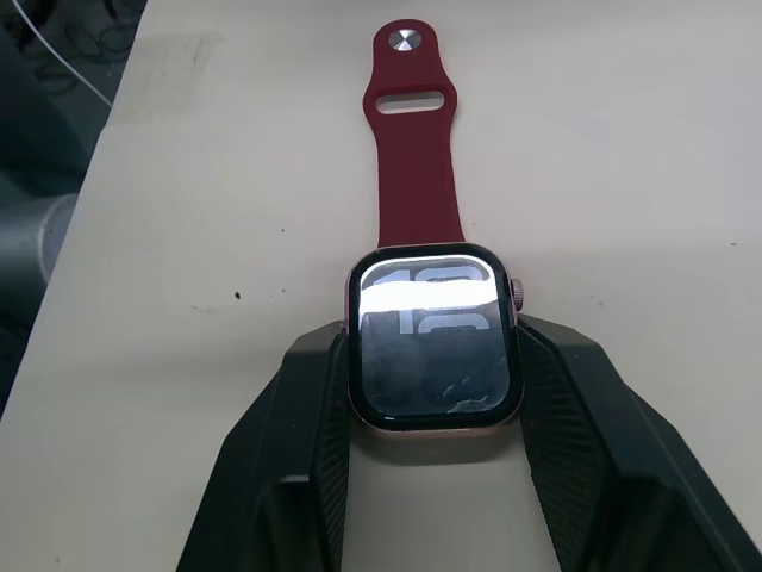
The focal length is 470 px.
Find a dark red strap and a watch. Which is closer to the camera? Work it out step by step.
Dark red strap: at (417, 184), depth ≈ 12.4 cm
Watch: at (432, 300), depth ≈ 9.4 cm
Depths: 9.4 < 12.4
Answer: watch
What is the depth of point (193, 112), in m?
0.156
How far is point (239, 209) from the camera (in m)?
0.133
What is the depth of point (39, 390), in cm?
11.2
